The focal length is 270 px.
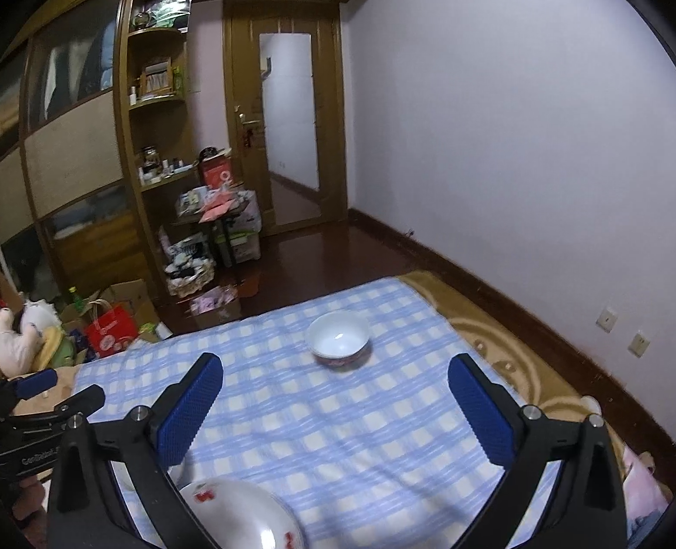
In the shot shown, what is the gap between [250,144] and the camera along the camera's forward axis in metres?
1.71

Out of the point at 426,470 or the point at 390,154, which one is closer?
the point at 426,470

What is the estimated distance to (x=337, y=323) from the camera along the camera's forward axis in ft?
1.65

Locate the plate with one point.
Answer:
(245, 521)

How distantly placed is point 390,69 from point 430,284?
1.52 meters

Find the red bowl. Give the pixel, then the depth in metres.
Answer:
(339,338), 0.499 metres

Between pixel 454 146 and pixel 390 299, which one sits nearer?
pixel 390 299

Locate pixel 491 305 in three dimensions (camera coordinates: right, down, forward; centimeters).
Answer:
(80.4, 16.2, 123.6)

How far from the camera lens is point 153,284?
1268mm

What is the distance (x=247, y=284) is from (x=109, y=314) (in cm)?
80.0

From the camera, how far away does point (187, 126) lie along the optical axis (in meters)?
1.18

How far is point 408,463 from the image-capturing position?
289 millimetres

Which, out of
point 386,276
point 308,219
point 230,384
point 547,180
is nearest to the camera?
point 230,384

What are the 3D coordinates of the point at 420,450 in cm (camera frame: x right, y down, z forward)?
(11.8, 24.9, 30.8)

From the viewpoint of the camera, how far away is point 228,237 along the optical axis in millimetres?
1347

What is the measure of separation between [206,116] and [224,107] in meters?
0.14

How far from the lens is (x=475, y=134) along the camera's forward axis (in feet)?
3.43

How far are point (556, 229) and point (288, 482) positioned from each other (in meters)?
1.21

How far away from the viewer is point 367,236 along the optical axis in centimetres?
210.8
